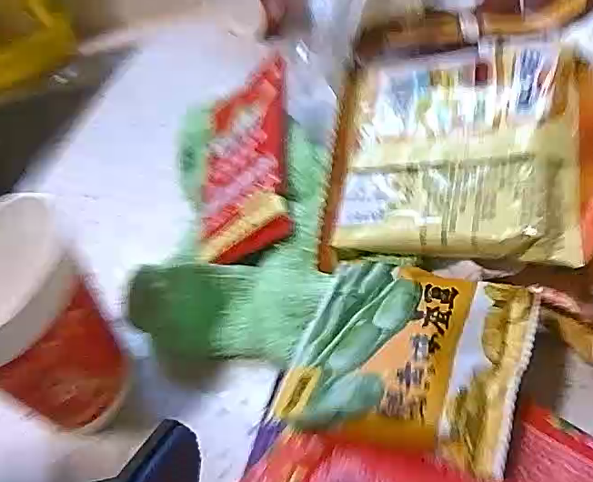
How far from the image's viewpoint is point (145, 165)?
1.129 ft

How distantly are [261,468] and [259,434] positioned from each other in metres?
0.013

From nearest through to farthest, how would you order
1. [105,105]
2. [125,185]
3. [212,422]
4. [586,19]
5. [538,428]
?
[538,428]
[212,422]
[586,19]
[125,185]
[105,105]

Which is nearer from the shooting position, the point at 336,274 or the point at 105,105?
the point at 336,274

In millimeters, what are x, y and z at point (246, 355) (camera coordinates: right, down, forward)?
(-21, 45, 222)

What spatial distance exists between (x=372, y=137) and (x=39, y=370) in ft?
0.489

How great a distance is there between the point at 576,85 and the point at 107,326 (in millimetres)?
196

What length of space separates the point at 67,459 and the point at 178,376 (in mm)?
63

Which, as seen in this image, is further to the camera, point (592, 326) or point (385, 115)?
point (385, 115)

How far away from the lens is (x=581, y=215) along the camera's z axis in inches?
6.30

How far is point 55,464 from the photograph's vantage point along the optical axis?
214 millimetres

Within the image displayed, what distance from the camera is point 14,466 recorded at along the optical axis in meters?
0.217

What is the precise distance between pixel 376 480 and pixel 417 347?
0.042 metres

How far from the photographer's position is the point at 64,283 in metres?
0.174

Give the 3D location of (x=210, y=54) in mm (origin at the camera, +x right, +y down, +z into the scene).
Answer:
(-74, -149, 434)

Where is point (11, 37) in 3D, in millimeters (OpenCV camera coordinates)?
(-280, -189, 460)

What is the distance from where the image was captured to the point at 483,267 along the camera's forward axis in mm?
177

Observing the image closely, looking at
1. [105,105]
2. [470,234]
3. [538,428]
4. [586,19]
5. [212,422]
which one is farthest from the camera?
[105,105]

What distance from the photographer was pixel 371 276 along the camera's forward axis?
0.188 meters

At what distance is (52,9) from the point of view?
1.562ft

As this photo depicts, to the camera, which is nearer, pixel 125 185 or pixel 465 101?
pixel 465 101

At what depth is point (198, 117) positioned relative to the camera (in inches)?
13.54
